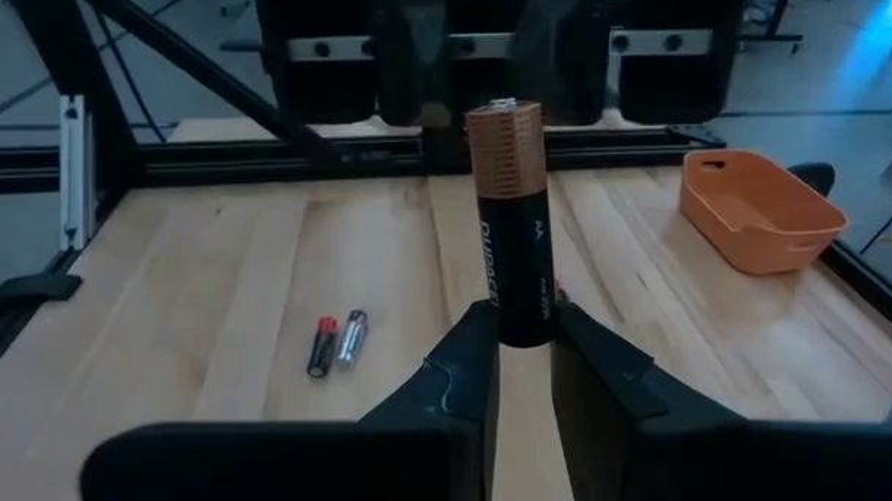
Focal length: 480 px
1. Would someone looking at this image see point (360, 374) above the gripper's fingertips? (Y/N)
N
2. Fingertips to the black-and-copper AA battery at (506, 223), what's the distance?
2.8 cm
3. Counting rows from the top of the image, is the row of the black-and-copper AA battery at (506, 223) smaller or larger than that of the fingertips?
smaller
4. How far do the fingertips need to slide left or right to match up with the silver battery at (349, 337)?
left by 10.4 cm
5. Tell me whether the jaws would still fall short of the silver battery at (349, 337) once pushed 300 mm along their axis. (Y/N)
N
